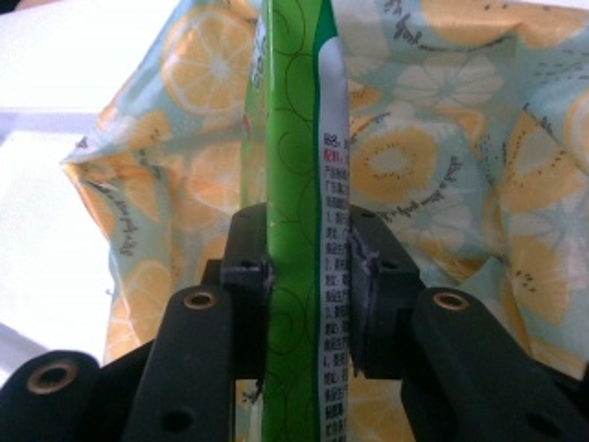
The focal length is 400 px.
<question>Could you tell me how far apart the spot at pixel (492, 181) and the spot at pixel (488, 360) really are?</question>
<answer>They're about 5.8 inches apart.</answer>
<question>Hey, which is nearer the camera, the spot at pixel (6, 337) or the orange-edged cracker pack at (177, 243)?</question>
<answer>There isn't an orange-edged cracker pack in this view.</answer>
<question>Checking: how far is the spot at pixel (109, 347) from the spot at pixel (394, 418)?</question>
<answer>About 5.3 inches apart.</answer>
